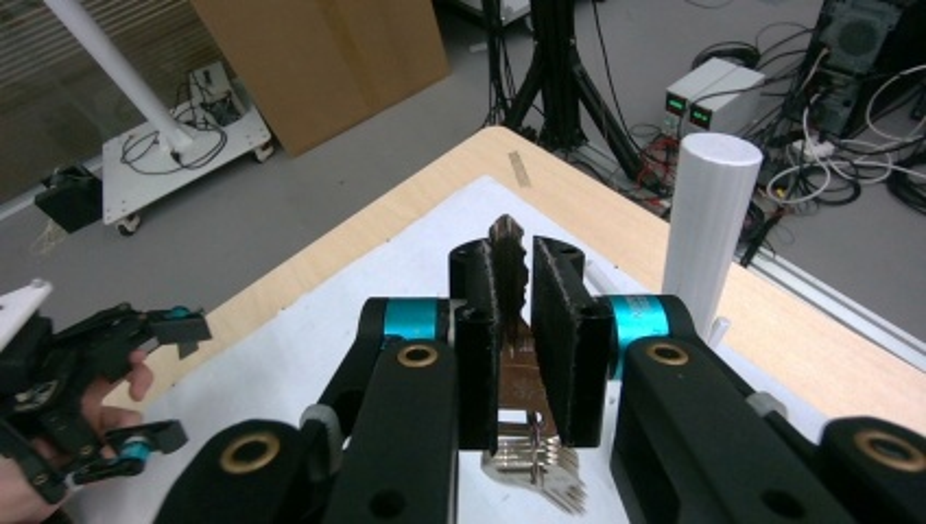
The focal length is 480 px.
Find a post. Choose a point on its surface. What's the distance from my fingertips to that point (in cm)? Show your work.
Where the fingertips would meet: at (500, 289), depth ~ 11.2 cm
Post: at (706, 219), depth ~ 13.2 cm
Ahead = object depth - fingertip depth = 13.2 - 11.2 = 2.0 cm
Right of the fingertips ~ 5.9 cm
Down from the fingertips ~ -1.8 cm
Distance = sqrt(ahead**2 + right**2 + down**2) = sqrt(2.0**2 + 5.9**2 + (-1.8)**2) = 6.5 cm
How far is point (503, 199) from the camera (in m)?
0.510
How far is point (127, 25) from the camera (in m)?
1.872
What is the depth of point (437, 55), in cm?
192.0
